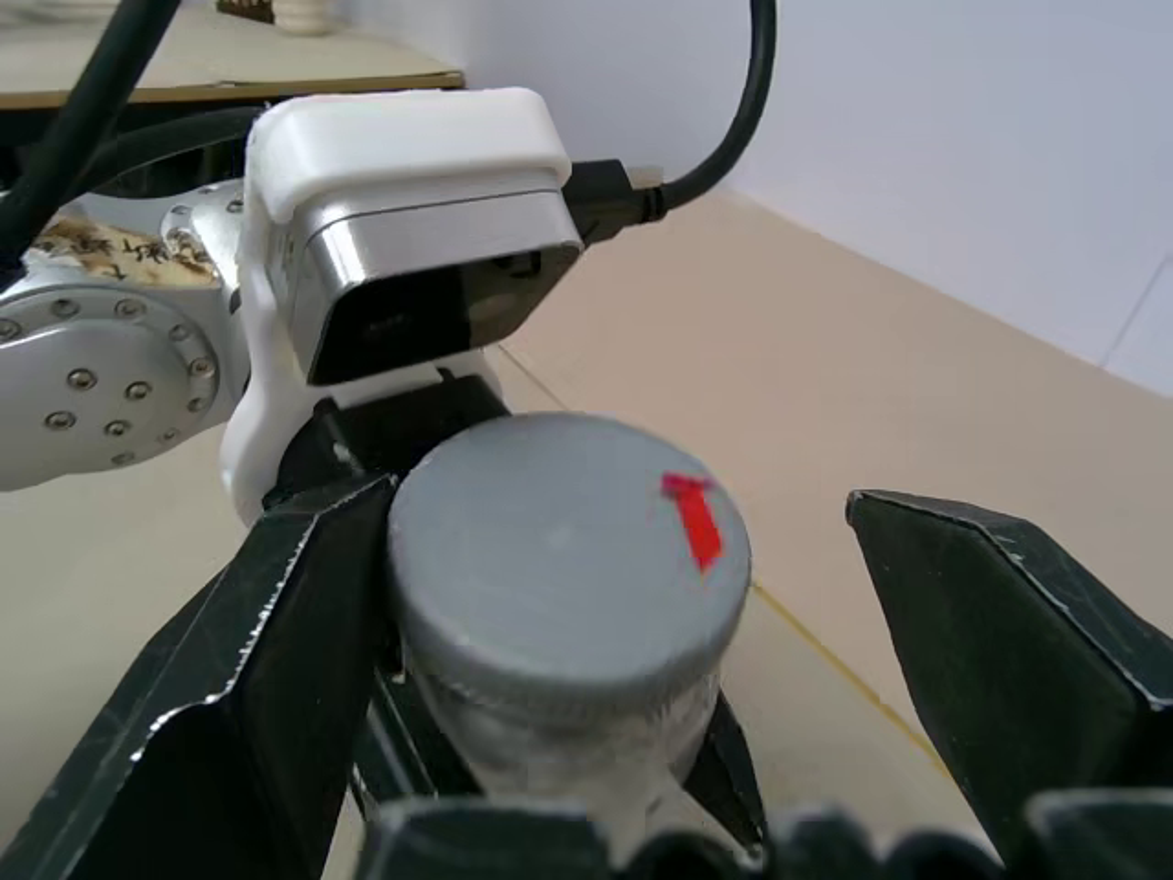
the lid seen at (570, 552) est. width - 1.8 inches
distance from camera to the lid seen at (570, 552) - 3.5 inches
